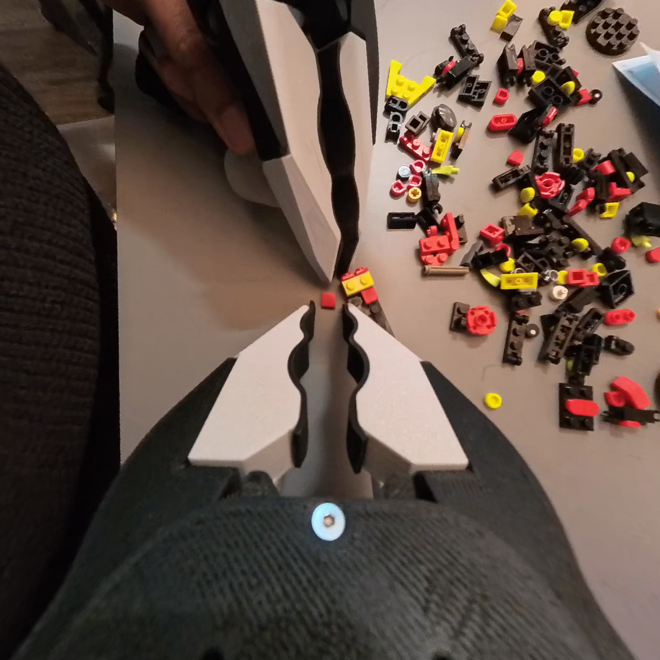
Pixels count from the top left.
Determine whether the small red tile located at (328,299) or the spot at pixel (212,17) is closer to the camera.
The spot at pixel (212,17)

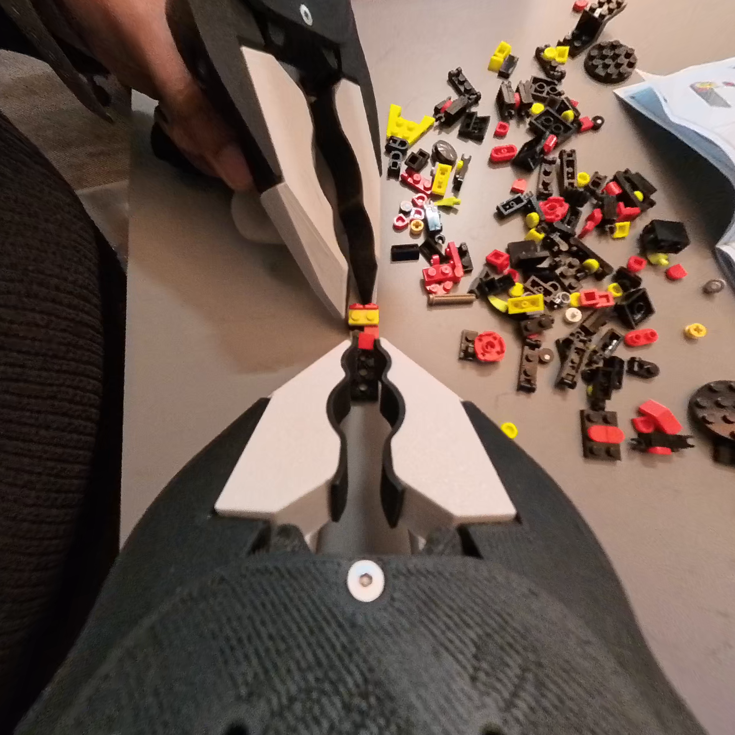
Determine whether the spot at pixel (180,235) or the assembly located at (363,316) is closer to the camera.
The assembly located at (363,316)

